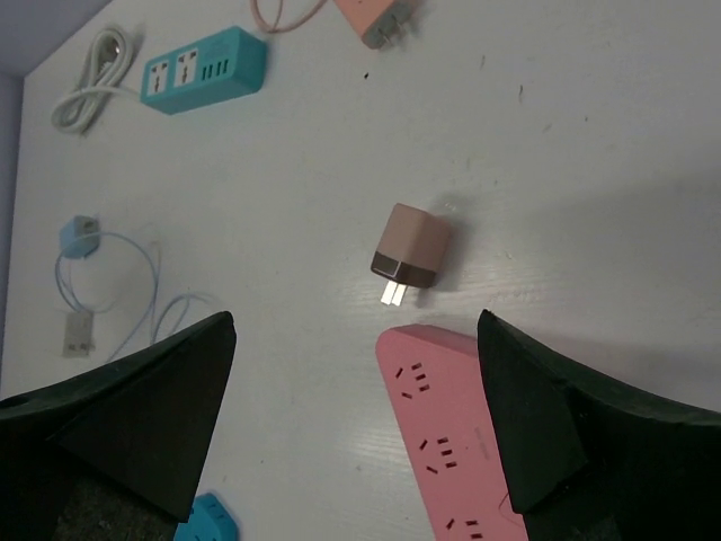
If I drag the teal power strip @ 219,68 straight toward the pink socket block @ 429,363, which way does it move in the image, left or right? Right.
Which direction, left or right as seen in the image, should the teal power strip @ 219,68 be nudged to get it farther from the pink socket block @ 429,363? Left.
